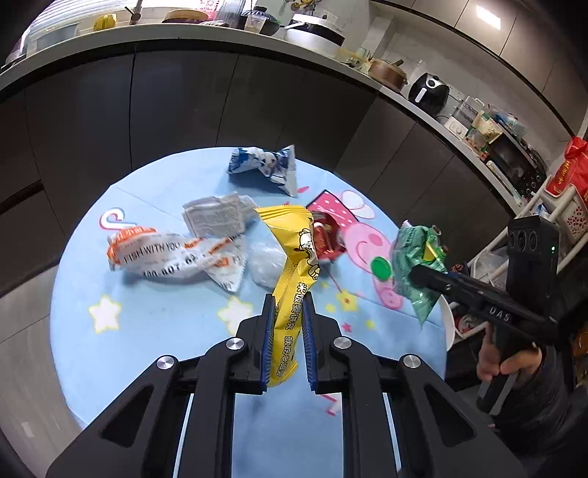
How far away from the viewer does the yellow wrapper at <294, 257> sit (cm)? Return JSON.
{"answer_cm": 12.5}

Calculate the distance from the surface at <231, 121> to the yellow wrapper at <294, 257>. Give it in cm. Return JSON.
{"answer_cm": 80.9}

Straight-line distance, the surface at <159, 188> to the surface at <280, 176> (cm)? Return JSON.
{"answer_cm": 18.3}

